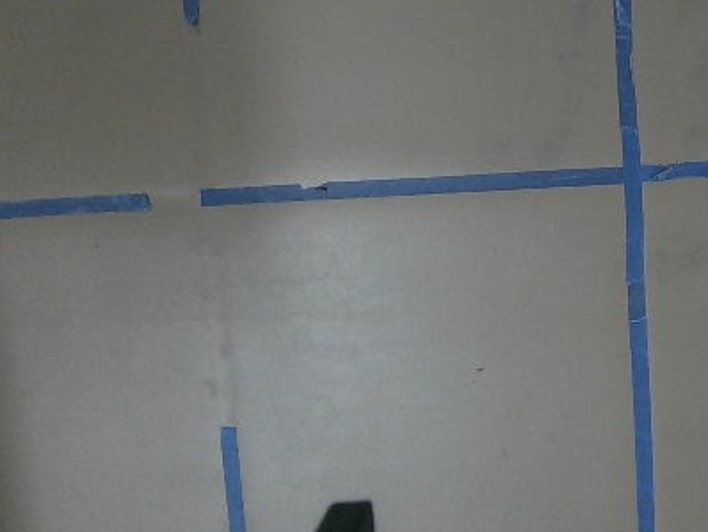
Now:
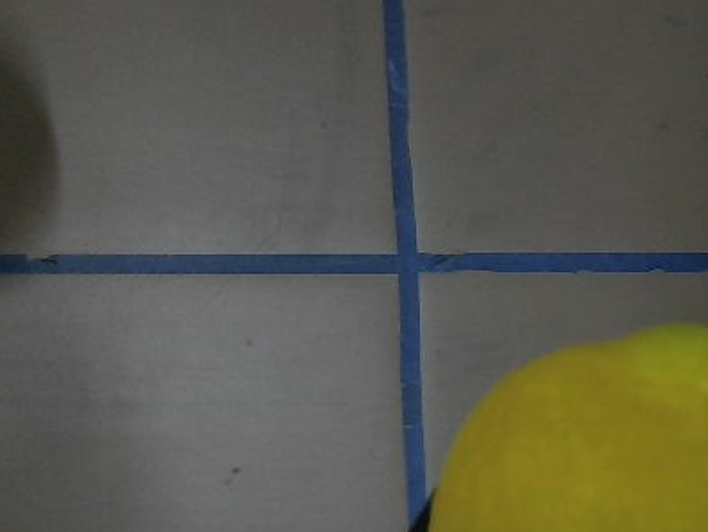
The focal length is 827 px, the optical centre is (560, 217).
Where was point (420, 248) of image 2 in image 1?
[643, 160]
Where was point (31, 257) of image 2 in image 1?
[305, 185]
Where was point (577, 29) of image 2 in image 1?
out of view
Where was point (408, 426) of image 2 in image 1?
[633, 320]
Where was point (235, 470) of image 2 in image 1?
[481, 369]
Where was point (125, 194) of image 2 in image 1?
[389, 127]
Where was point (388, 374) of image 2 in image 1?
[616, 274]
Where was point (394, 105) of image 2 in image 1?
[619, 38]
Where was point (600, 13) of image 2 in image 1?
out of view
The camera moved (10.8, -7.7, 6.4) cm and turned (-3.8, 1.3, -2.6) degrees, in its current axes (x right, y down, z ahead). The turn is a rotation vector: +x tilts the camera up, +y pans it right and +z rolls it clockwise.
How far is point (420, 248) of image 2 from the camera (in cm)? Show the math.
Same point in image 1: (643, 160)
Lens distortion: small
Without the rotation = (643, 160) rotated by (3.8, -1.3, 2.6) degrees = (628, 108)
Parallax in x = 628 - 420 = 208 px
Pixels from centre = 628 - 560 = 68 px
Depth = (focal length · move right - pixels from centre · move ahead) / parallax = (827 · 10.8 - 68 · 6.4) / 208 = (8931.6 - 435.2) / 208 = 8496.4 / 208 = 40.8 cm
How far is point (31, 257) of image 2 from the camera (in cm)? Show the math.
Same point in image 1: (305, 185)
Lens distortion: small
Without the rotation = (305, 185) rotated by (3.8, -1.3, 2.6) degrees = (286, 117)
Parallax in x = 286 - 31 = 255 px
Pixels from centre = 286 - 560 = -274 px
Depth = (focal length · move right - pixels from centre · move ahead) / parallax = (827 · 10.8 - (-274) · 6.4) / 255 = (8931.6 - (-1753.6)) / 255 = 10685.2 / 255 = 41.9 cm
